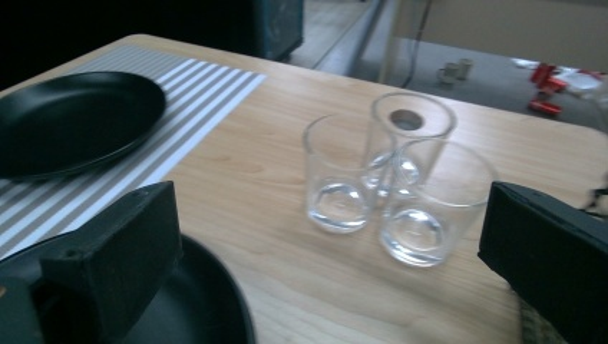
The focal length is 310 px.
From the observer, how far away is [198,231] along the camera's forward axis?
0.926 feet

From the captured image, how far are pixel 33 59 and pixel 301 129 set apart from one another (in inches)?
45.78

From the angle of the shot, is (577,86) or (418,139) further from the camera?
(577,86)

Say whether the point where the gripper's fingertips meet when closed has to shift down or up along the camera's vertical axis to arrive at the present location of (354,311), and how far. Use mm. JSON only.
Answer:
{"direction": "down", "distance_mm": 99}

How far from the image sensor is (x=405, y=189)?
0.220 metres

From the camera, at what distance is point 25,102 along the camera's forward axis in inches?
15.39

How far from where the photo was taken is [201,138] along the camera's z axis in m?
0.379

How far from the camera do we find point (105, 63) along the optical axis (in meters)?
0.516

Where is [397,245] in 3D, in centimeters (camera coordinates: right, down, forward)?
(7.8, 6.1, 25.6)

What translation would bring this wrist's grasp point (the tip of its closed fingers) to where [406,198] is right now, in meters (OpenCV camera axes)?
(0.065, 0.013, 0.110)

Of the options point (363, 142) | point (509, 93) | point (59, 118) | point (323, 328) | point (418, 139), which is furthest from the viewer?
point (509, 93)

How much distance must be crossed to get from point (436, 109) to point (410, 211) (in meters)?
0.117

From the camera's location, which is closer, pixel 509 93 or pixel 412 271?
pixel 412 271

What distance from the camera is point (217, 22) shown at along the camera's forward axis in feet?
4.641

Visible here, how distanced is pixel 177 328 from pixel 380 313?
0.475 feet

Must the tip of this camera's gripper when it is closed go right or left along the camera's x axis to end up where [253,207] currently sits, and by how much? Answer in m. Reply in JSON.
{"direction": "left", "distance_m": 0.057}

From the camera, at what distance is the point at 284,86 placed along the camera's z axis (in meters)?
0.477

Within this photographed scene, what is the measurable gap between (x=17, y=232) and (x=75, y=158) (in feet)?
0.304

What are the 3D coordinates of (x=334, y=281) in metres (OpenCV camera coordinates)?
(0.026, 0.089, 0.251)

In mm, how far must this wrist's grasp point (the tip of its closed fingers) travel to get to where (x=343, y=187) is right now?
128

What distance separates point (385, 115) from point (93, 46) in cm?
136.4

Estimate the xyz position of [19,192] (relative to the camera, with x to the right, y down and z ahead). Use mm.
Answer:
(-283, 21, 309)

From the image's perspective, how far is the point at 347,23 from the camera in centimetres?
258.3

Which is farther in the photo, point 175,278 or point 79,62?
point 79,62

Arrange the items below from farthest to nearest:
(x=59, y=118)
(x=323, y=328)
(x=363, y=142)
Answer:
(x=59, y=118), (x=363, y=142), (x=323, y=328)

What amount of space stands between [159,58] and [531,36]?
1.483 metres

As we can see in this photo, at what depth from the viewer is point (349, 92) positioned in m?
0.467
